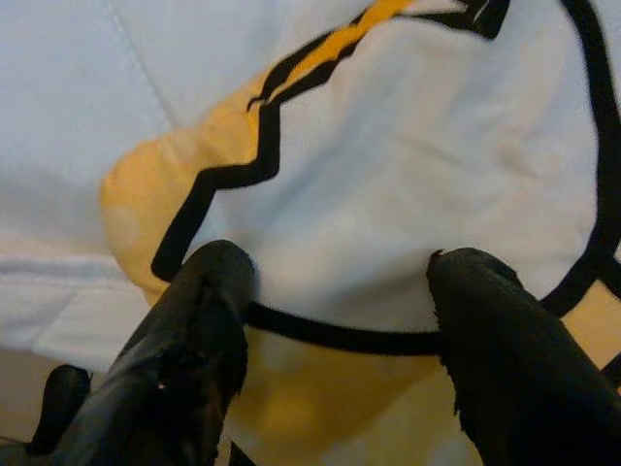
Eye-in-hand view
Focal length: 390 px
* **depth at the spot at pixel (398,255):** 10 cm
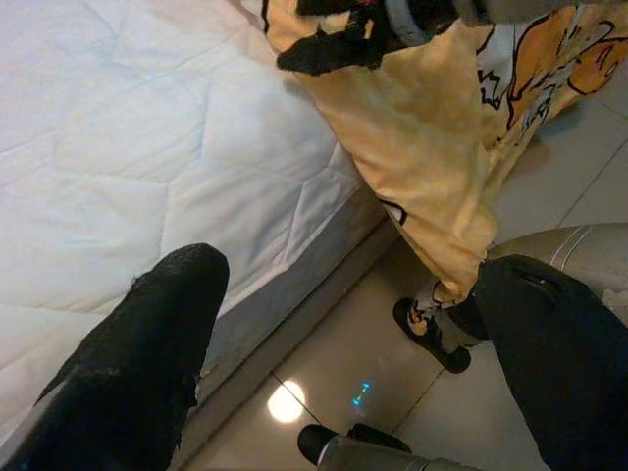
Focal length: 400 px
* **depth at the spot at pixel (300,188):** 36 cm
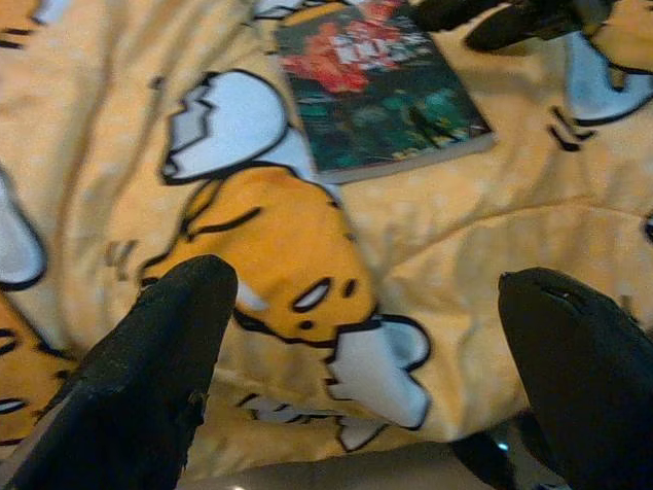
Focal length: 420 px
* **depth at the spot at pixel (475,148):** 33 cm
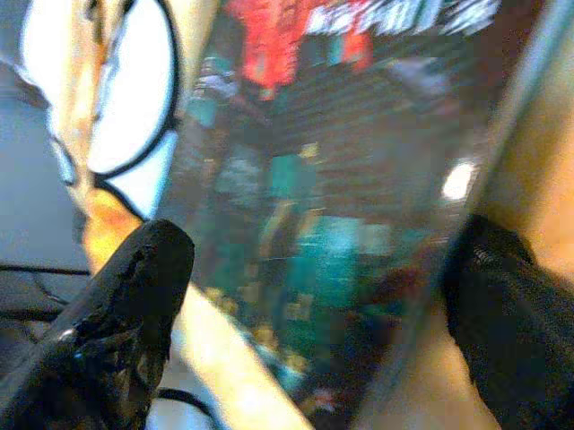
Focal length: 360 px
* **depth at the spot at pixel (478,139):** 8 cm
